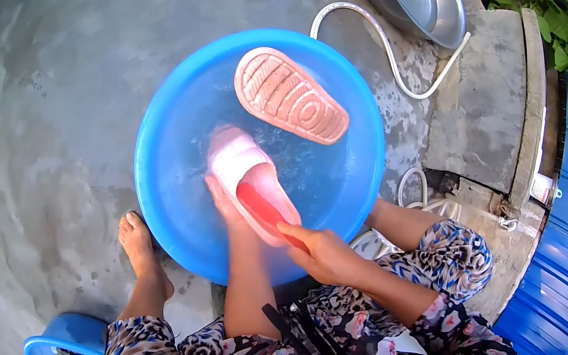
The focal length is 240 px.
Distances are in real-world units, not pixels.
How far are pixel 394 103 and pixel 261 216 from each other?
0.593 metres

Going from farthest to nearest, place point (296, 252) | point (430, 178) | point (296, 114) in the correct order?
1. point (430, 178)
2. point (296, 114)
3. point (296, 252)

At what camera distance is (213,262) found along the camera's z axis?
404 millimetres

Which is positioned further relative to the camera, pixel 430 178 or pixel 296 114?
pixel 430 178

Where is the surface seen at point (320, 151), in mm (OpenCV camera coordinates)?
(74, -54, 481)

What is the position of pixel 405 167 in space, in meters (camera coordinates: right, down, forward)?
(0.444, -0.040, 0.794)

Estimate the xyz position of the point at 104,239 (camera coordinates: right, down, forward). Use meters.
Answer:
(-0.447, 0.147, 0.455)

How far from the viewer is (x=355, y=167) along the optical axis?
511mm

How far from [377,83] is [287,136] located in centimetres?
41.0

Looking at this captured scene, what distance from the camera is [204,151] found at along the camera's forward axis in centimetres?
39.2

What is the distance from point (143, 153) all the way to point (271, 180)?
0.229 metres

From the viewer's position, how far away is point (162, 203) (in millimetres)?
338

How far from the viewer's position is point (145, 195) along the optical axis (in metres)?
0.302

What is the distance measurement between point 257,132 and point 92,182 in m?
0.397

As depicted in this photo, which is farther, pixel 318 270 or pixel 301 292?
pixel 301 292

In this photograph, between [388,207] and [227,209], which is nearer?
[227,209]

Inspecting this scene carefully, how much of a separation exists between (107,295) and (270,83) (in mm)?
687

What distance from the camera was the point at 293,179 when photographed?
0.472m

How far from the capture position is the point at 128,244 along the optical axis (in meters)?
0.444

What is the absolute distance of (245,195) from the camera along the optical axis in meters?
0.407

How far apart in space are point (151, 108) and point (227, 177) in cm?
17.3

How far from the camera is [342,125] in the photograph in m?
0.462

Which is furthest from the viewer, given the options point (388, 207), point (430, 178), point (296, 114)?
point (430, 178)
